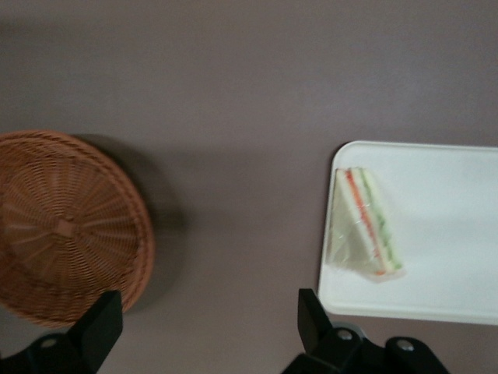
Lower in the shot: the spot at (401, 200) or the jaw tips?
the jaw tips
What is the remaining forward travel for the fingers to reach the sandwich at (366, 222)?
26.6 centimetres
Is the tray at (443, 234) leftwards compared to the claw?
no
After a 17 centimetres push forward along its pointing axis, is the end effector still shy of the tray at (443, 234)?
yes
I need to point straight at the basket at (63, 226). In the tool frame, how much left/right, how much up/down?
26.9 centimetres to the left and 4.9 centimetres down
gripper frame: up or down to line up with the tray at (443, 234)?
down
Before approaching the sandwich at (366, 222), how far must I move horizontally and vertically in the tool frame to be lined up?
17.9 centimetres to the right and 3.7 centimetres down
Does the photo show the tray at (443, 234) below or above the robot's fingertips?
above
